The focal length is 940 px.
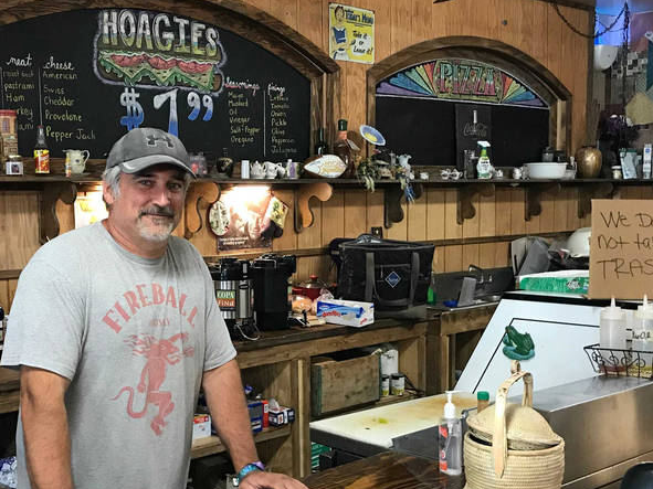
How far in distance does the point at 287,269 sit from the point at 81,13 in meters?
1.61

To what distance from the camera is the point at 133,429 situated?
2.35 metres

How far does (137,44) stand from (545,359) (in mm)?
2613

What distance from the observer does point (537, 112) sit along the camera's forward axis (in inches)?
294

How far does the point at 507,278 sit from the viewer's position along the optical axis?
6.77 m

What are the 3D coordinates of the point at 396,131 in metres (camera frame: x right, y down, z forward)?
(0.45, -0.73, 6.23)

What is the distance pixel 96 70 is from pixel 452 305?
2.52m

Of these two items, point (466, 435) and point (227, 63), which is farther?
point (227, 63)

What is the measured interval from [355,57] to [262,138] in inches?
33.1

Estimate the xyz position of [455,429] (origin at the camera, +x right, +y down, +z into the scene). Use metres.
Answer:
(0.32, 0.46, 2.35)

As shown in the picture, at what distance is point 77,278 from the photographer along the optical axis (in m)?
2.28

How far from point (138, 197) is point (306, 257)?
3.33 metres

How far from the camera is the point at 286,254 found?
5528 millimetres

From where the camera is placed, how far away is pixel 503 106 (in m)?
7.11

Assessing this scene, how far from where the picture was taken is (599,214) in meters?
3.26

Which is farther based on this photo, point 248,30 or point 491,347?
point 248,30

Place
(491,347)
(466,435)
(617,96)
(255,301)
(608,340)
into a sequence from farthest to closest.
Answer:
(617,96)
(255,301)
(491,347)
(608,340)
(466,435)

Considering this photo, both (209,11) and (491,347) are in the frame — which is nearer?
(491,347)

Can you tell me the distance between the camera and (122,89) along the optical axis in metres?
4.70

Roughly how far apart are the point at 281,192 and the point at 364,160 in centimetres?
59

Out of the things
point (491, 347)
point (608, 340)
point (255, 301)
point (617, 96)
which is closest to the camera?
point (608, 340)

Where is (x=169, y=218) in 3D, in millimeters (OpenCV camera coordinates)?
(-398, -67, 2375)

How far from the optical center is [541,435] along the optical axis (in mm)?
2112
